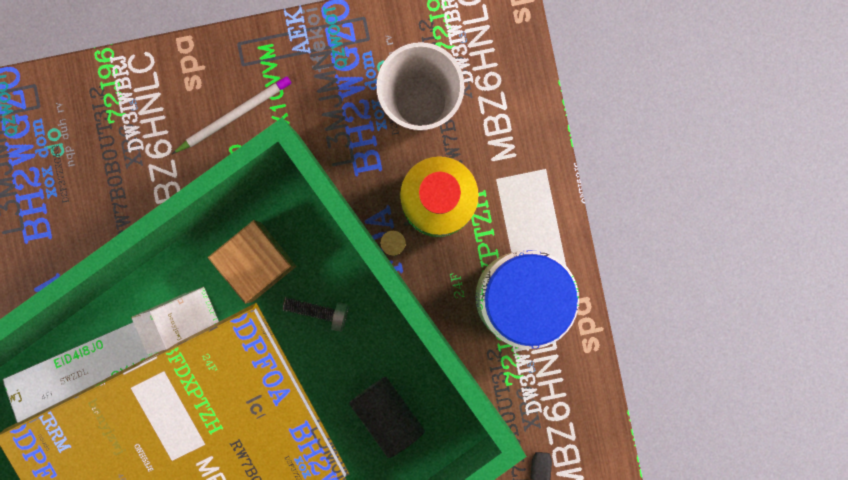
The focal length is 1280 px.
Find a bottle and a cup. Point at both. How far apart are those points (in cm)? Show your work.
Bottle: at (439, 196), depth ≈ 91.8 cm
Cup: at (420, 86), depth ≈ 103.7 cm
Offset in the image plane ≈ 9.4 cm
Depth offset = 103.7 − 91.8 = 11.9 cm
Total distance = √(offset in the image plane² + depth offset²) = √(9.4² + 11.9²) = 15.2 cm
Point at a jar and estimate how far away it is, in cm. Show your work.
Position in the image: (527, 298)
Opposite edges: (476, 299), (578, 299)
Size in the image = 578 − 476 = 102 px
Actual size ≈ 7.5 cm
Depth = focal length × actual size ÷ size in the image = 1280 × 7.5 ÷ 102 = 94.1 cm
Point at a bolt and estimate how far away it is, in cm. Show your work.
Position in the image: (319, 312)
Opposite edges: (284, 303), (345, 318)
Size in the image = √((345 − 284)² + (318 − 303)²) = 63 px
Actual size ≈ 5.1 cm
Depth = focal length × actual size ÷ size in the image = 1280 × 5.1 ÷ 63 = 103.6 cm
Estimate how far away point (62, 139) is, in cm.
104.1
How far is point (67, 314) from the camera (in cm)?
101.3
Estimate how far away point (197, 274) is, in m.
1.035
